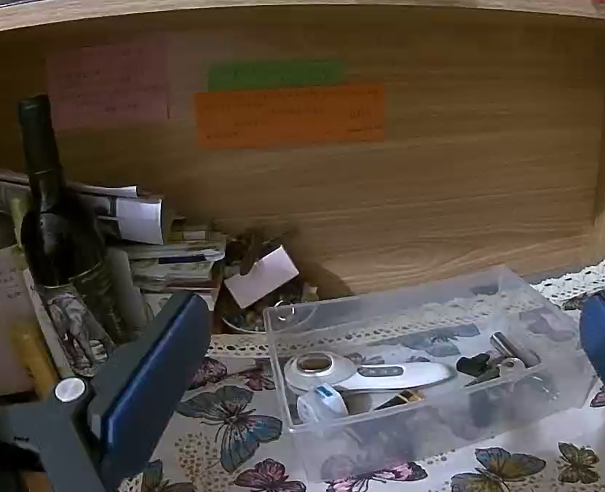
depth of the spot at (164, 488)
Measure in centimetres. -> 31.1 centimetres
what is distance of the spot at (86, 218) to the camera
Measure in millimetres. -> 326 millimetres
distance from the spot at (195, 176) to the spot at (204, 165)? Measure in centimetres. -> 1.7 centimetres
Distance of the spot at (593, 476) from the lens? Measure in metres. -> 0.264 metres
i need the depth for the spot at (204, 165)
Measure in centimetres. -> 48.1 centimetres
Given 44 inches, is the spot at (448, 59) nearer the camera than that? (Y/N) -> Y
